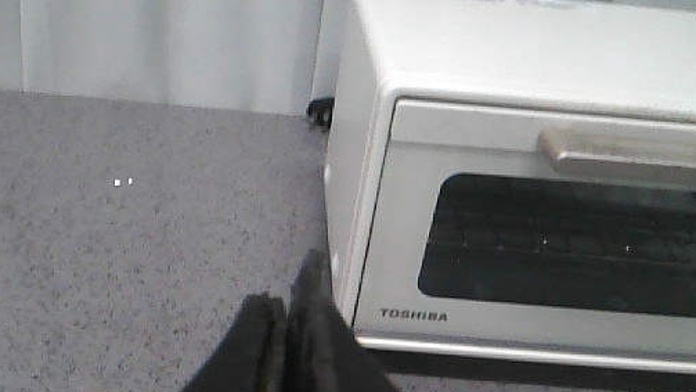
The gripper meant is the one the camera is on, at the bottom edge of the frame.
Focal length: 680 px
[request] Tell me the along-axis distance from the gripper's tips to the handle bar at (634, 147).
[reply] About 8.5 inches.
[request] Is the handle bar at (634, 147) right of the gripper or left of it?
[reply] Right.
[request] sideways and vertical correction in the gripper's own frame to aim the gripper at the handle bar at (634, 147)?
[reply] 6.5 inches right and 0.9 inches down.
